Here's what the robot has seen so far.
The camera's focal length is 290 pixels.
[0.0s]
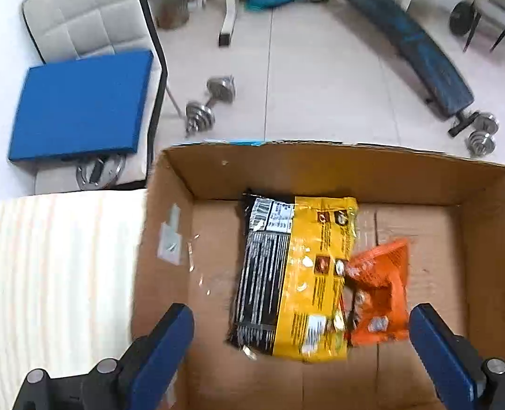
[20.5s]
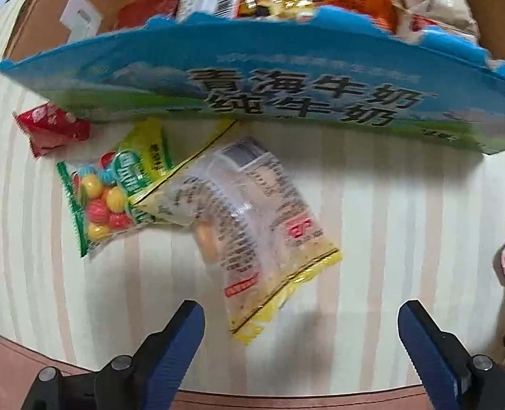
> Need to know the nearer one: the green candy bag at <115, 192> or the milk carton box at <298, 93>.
the milk carton box
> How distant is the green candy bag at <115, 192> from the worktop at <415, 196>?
21.2 cm
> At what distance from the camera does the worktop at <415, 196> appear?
18.6 cm
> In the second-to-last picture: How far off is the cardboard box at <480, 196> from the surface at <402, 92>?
118.6 cm
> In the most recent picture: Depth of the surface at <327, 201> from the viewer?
19.0 cm
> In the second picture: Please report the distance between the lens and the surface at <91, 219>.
18.2 cm
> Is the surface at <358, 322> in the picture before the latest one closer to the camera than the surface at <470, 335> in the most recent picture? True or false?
false
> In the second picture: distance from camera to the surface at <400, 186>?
18.7 cm
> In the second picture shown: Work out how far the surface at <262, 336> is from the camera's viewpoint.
18.9 cm
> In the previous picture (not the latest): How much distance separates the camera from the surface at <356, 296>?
26.6 cm
